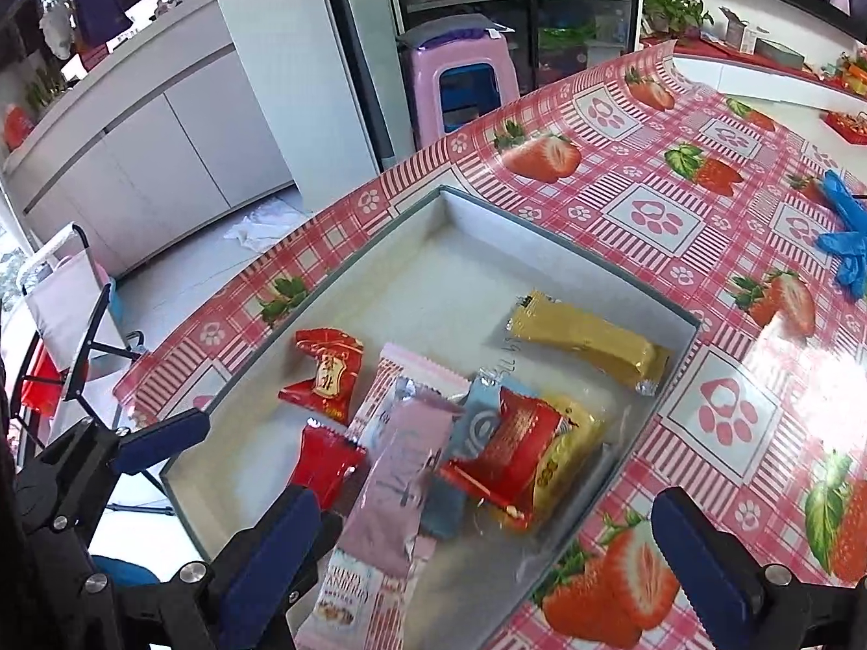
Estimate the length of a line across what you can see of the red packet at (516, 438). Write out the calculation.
True span ≈ 5.5 cm
Endpoints: (482, 499), (539, 399)
Span in the image = √((539 − 482)² + (499 − 399)²) = 115 px
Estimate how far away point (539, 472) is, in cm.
19.6
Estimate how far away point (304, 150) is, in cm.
97.4
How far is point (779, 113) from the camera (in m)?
1.385
